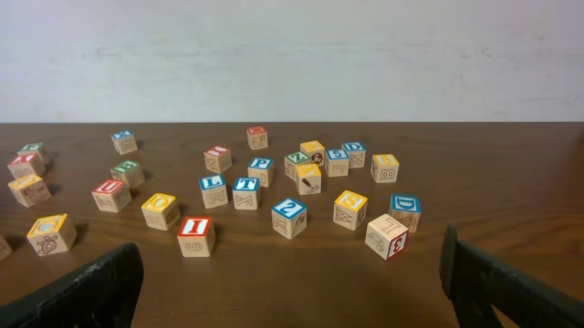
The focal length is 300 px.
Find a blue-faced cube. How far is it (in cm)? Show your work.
Position in the image: (404, 206)
Opposite edges: (389, 209), (420, 215)
Size in the image = sqrt((420 - 389)^2 + (215 - 209)^2) = 32 px
Physical size ≈ 3.4 cm
Distance from the camera = focal length * physical size / size in the image = 300 * 3.4 / 32 = 31.9 cm
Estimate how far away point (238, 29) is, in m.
0.54
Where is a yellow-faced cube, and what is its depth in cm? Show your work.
Position in the image: (161, 212)
Opposite edges: (147, 225), (174, 197)
Size in the image = sqrt((174 - 147)^2 + (225 - 197)^2) = 39 px
Physical size ≈ 4.7 cm
Distance from the camera = focal length * physical size / size in the image = 300 * 4.7 / 39 = 36.2 cm
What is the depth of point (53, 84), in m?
0.60
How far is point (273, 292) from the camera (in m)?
0.28
